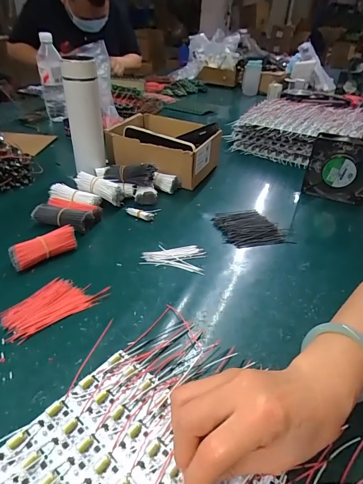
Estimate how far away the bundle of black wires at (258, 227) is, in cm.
54.8
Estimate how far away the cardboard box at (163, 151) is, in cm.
72.5
